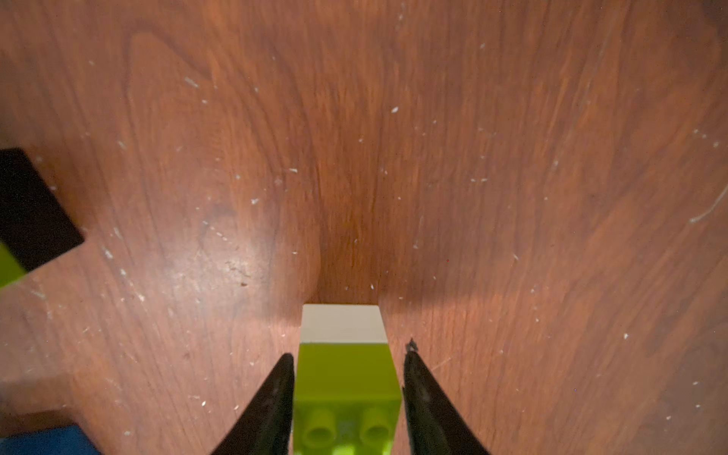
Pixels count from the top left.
Give me the in-plane correction for aiming the gripper at the lime green brick at (346, 370). Reply in plain English.
You point straight at the lime green brick at (346, 370) after moving 0.4 cm left and 1.4 cm up.
The white brick at (342, 322), left or right of the fingertips, and how much? Reply in plain English.
Compared with the fingertips, the white brick at (342, 322) sits off to the side by 0.6 cm left.
how much further forward from the fingertips to the white brick at (342, 322)
Reply in plain English.
Along where the gripper points, the separation between its tips and the white brick at (342, 322) is 1.2 cm.
